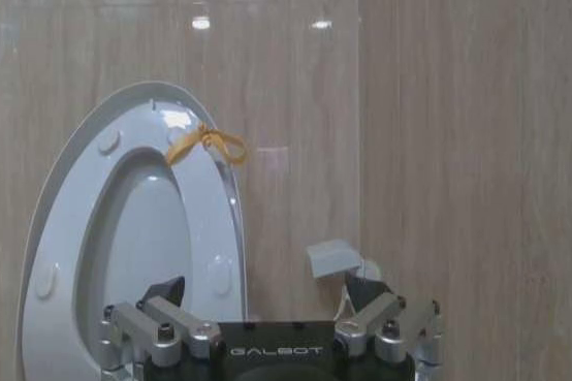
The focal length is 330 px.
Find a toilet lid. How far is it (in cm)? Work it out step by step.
Pixel: (125, 222)
Opposite edges: (26, 249), (243, 249)
Apparent size = 243 - 26 = 217 px
True size ≈ 38.9 cm
Distance = focal length * true size / apparent size = 330 * 38.9 / 217 = 59.2 cm
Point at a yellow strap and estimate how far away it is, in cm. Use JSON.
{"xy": [215, 137], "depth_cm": 61.0}
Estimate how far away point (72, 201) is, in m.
0.61
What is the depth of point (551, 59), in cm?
31.3
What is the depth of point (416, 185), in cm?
58.2
